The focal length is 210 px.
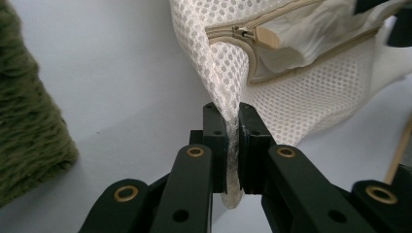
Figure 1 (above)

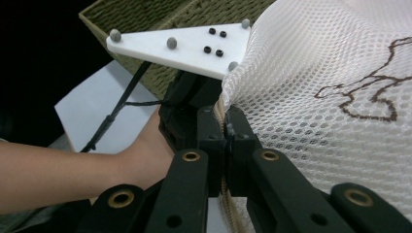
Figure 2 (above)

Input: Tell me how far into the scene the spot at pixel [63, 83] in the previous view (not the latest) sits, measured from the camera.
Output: 5.5in
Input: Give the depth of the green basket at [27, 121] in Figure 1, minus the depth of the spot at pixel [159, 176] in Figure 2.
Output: -5.1in
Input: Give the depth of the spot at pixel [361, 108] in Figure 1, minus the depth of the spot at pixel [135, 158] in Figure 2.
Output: 1.4in
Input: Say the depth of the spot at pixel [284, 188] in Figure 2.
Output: 2.4in
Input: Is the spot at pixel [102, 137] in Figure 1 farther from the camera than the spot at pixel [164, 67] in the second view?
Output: nope
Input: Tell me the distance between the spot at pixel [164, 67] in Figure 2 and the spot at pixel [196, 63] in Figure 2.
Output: 8.8in
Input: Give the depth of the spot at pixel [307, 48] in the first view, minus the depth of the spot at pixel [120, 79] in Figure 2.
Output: -12.0in
